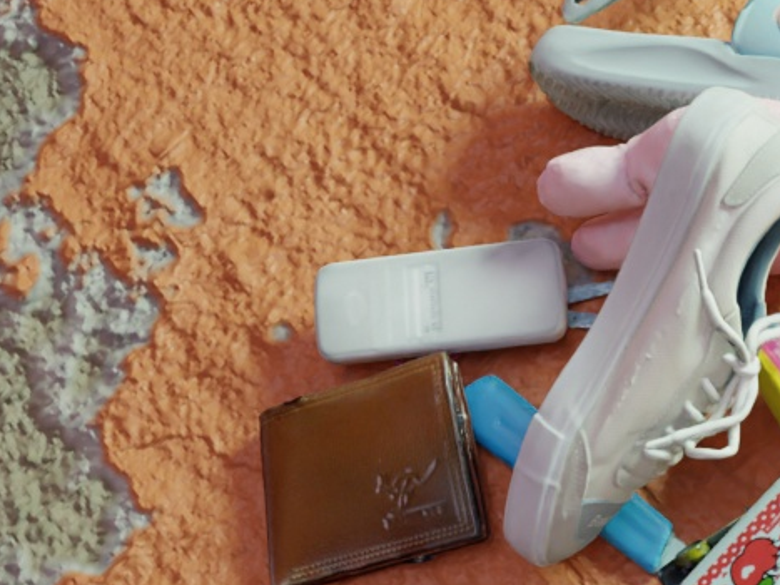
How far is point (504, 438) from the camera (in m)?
0.78
